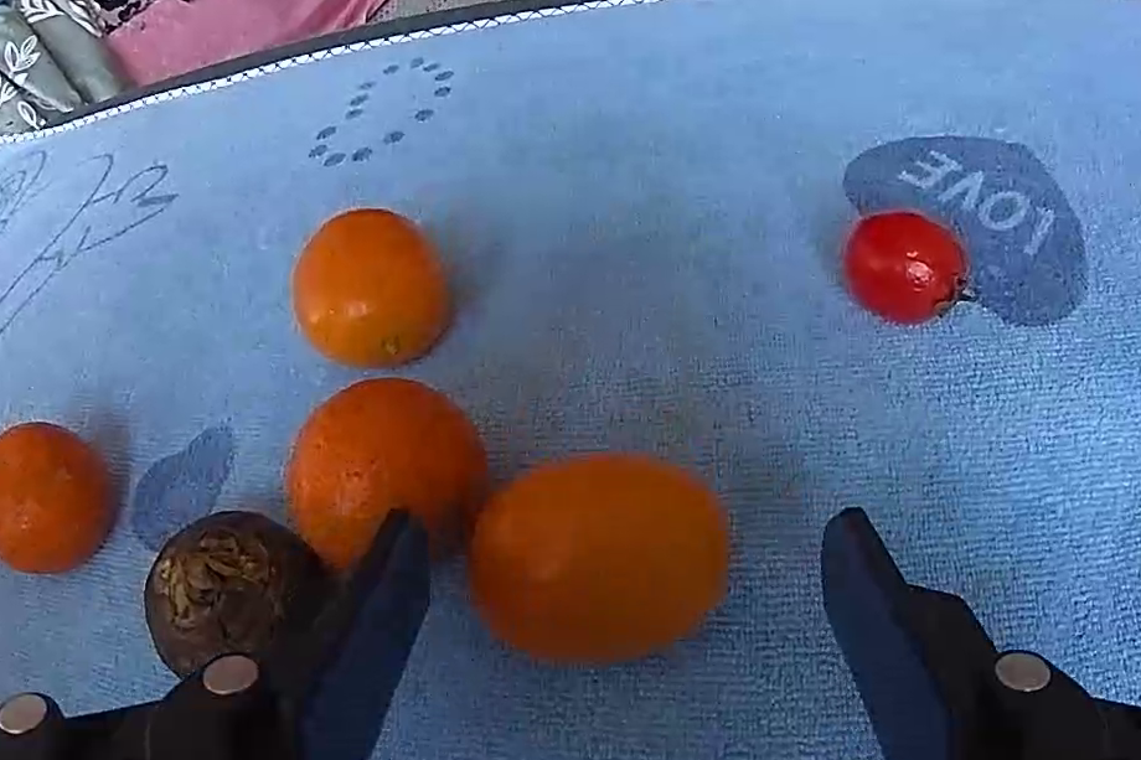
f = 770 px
<question>If arms enter from the left and right edges of the photo and the nearer arm always does the grasp, should the left arm take the red tomato at x=903, y=265?</question>
<answer>no</answer>
<question>If you guide a person sharing the camera's view toward the small orange at x=41, y=494 by clock directions, with 12 straight ahead, is it closer to 3 o'clock or 9 o'clock?</question>
<answer>9 o'clock</answer>
<question>To push the dark brown fruit at x=236, y=592 closer to the red tomato at x=903, y=265, which way in the camera image should the gripper shove it, right or left?</question>
<answer>right</answer>
<question>The small orange at x=41, y=494 would linger in the frame longest under a pan in which direction, right or left?</question>
<answer>left</answer>
